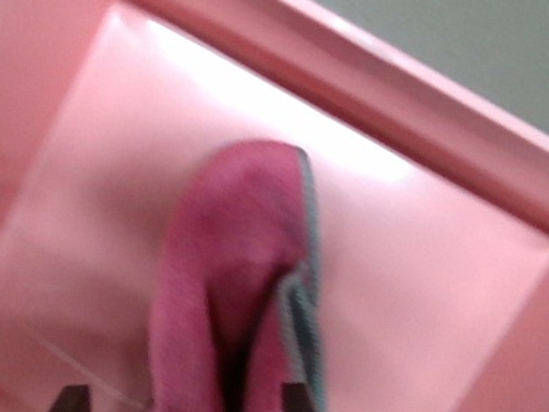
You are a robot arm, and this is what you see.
Check whether the distance from the camera to the bin at [237, 68] exceeds 0.1 m. Return a boolean.
True
How far off is point [249, 167] from whoever took this picture? Report lengths in m.
Around 0.227 m
What depth would a depth sensor at the camera report for point [243, 321]? Report lengths in m.
Around 0.234 m
what's the real distance the bin at [237, 68] to point [546, 289]
Report lengths in m.
Around 0.168 m
What's the distance from my viewpoint to point [546, 289]? Report lengths in m.
Around 0.262 m
What's the range from the camera to point [54, 233]? Report lengths in m.
Around 0.242 m
how far away is point [249, 167] from point [243, 321]
Report lengths in m.
Around 0.063 m
